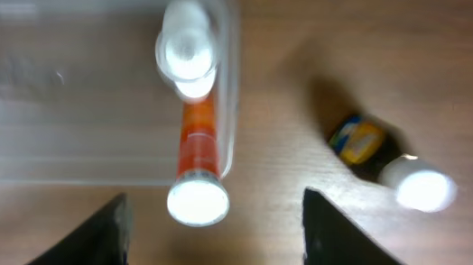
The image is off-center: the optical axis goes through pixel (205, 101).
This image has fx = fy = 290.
Suppose the fingertips of the gripper sit at the origin. Along the camera axes, x forward, y right, z down, where is the bottle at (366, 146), in inches?
=> (5.7, 5.2, 0.1)
